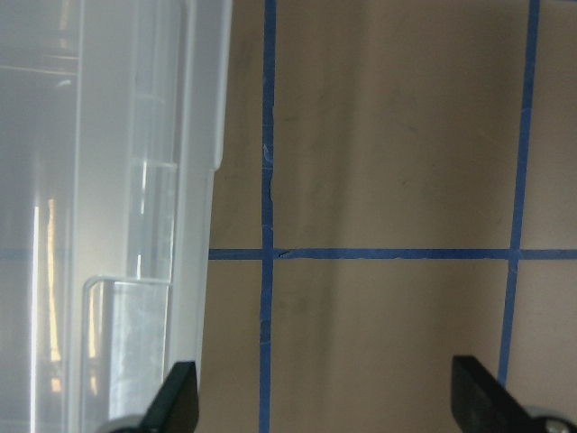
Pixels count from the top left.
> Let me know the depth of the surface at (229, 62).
0.352 metres
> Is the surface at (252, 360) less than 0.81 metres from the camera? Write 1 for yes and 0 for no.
1
